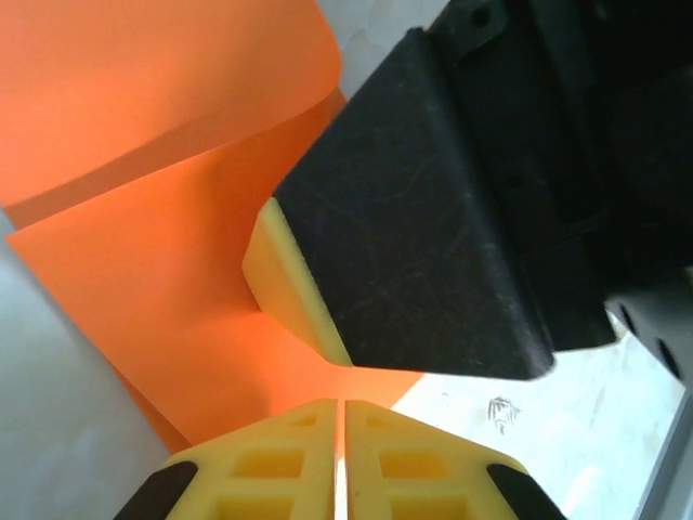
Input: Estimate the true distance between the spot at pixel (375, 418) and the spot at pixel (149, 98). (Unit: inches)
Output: Roughly 3.6 inches
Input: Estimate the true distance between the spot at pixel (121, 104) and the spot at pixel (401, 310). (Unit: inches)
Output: Roughly 3.2 inches
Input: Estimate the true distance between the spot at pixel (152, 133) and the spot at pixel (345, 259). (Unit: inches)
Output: Roughly 2.5 inches
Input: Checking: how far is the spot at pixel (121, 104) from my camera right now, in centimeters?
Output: Roughly 10.0 centimeters
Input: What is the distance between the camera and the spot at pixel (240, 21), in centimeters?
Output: Roughly 11.8 centimeters
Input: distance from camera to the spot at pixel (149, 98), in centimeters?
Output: Roughly 10.3 centimeters
